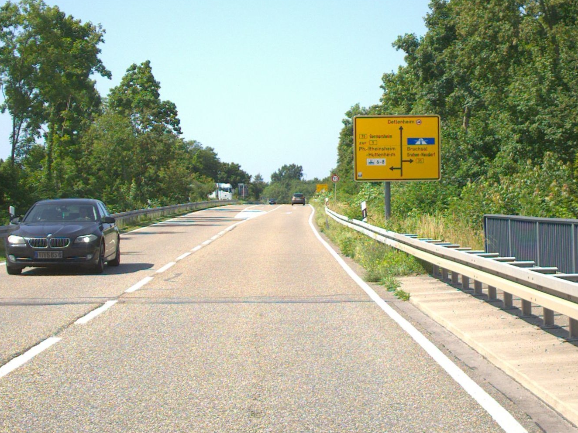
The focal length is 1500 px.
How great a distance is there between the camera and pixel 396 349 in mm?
14070

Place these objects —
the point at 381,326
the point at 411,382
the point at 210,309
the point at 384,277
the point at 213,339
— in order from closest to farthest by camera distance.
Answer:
the point at 411,382
the point at 213,339
the point at 381,326
the point at 210,309
the point at 384,277

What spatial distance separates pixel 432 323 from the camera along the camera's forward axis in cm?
1697

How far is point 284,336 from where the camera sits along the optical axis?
50.5 ft

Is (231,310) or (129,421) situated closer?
(129,421)

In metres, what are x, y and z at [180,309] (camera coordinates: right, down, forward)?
(-1.39, 1.19, 19.10)

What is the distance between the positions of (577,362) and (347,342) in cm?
320

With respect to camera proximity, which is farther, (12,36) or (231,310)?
(12,36)

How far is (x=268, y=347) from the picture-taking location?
14317 mm

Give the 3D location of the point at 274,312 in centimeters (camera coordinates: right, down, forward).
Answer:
(-18, 118, 1849)

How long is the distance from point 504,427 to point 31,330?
781 cm

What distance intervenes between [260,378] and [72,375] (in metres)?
1.54

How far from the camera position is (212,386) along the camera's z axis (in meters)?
11.4

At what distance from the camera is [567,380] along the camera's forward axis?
1109 centimetres

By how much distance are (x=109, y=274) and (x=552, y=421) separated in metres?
18.2

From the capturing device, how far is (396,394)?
10.9 metres

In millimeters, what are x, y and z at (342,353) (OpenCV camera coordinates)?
(494, 1262, 13853)

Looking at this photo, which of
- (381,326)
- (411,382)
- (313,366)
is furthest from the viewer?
(381,326)

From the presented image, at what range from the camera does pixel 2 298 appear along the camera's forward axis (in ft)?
68.2

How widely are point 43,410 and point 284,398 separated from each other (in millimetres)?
1738

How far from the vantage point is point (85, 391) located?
11.0 meters

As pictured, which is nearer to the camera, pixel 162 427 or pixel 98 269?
pixel 162 427

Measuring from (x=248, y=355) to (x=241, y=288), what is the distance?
32.6 feet
